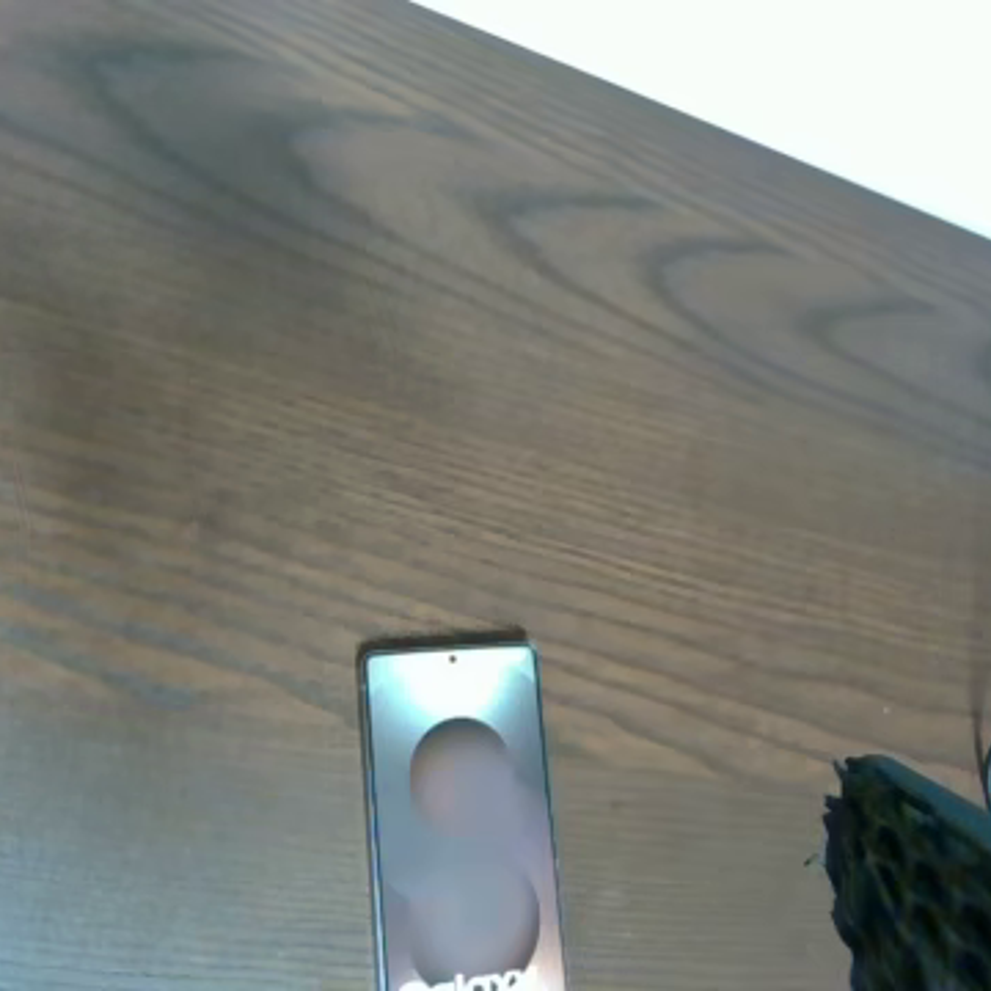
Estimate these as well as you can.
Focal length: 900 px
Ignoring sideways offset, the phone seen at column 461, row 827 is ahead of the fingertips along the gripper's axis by 187 mm.
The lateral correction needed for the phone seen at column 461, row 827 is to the right.
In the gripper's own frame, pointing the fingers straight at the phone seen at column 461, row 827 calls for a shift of 35 mm right and 199 mm down.
